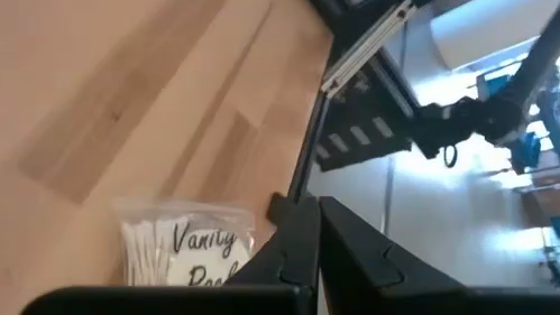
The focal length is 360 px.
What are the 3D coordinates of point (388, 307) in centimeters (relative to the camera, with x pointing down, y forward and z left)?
(2.2, 5.3, -1.6)

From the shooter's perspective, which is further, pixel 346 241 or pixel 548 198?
pixel 548 198

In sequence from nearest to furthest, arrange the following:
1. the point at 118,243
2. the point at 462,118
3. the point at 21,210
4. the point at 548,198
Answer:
the point at 21,210 → the point at 118,243 → the point at 462,118 → the point at 548,198

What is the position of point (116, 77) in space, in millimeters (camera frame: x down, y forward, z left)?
(-52, 238, 107)

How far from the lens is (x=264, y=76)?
1.160 ft

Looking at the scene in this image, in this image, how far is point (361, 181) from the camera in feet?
6.898

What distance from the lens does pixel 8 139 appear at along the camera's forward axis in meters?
0.185

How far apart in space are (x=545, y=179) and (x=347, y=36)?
200.97 inches

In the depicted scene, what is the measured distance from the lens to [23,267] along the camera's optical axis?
0.176 meters

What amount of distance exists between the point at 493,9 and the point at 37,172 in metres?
4.749

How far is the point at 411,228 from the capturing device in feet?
7.816

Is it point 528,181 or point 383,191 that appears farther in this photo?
point 528,181

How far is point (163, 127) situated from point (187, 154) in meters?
0.026

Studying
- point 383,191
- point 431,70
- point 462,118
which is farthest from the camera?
point 431,70

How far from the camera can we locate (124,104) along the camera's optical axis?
0.237m

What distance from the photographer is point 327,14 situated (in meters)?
0.474

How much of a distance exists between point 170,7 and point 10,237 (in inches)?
7.79

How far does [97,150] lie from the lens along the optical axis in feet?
0.709

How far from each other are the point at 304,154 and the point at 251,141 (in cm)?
7.2

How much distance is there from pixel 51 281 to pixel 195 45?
0.645 ft

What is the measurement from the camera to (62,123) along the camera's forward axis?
8.11 inches

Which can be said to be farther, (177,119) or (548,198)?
(548,198)

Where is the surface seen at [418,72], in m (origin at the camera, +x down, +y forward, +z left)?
(-0.843, 3.532, -1.364)
